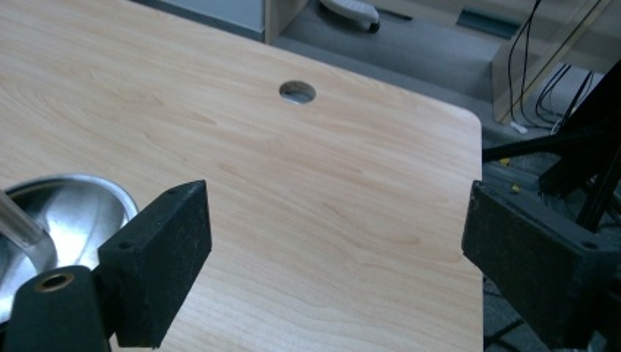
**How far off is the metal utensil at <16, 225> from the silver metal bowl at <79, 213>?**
Roughly 5.6 cm.

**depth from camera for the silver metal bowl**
It's roughly 27.9 cm from the lens.

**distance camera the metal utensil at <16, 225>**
About 22.3 cm from the camera.

